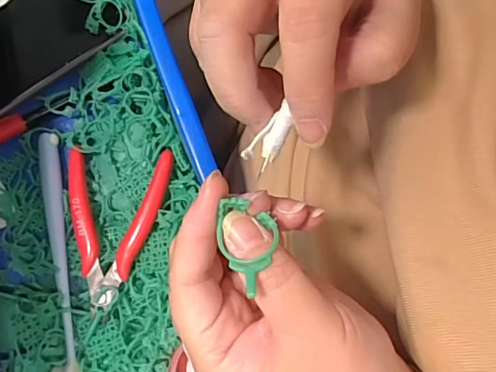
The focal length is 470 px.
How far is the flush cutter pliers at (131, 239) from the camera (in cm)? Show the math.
Opposite edges: (169, 149), (94, 307)
Actual size across the view ≈ 12.1 cm
Apparent size = √((169 − 94)² + (307 − 149)²) = 175 px
Distance from the camera = focal length × actual size / apparent size = 470 × 12.1 / 175 = 32.5 cm
